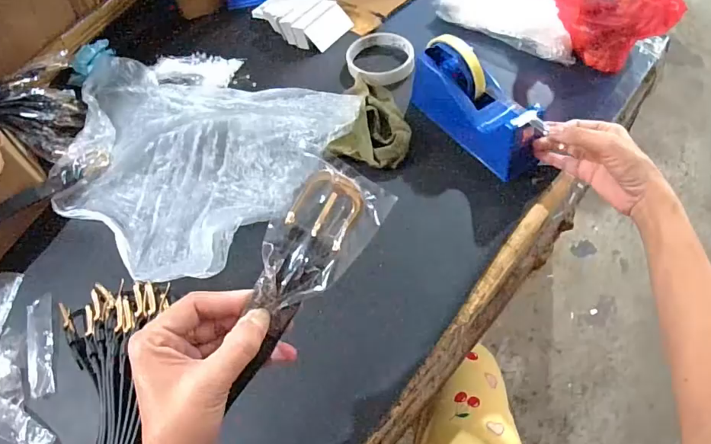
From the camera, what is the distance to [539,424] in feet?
3.28

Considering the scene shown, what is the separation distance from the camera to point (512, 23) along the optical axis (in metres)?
0.57

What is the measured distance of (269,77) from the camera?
646mm

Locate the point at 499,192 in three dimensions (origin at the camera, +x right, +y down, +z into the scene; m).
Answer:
(0.148, -0.034, 0.469)

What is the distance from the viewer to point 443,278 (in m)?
0.43

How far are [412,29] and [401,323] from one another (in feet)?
1.40

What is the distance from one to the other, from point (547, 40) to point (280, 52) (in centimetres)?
36.7

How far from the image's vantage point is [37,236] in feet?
1.70

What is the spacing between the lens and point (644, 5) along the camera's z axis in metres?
0.43

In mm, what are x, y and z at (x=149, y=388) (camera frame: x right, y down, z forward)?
(-120, 91, 238)

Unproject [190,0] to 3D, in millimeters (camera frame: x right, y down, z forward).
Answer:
(-275, -382, 691)

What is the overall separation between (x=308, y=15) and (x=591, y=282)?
101.3cm

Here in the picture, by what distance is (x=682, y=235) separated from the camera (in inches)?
13.02

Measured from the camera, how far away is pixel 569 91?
21.21 inches

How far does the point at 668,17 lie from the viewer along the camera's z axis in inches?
17.46
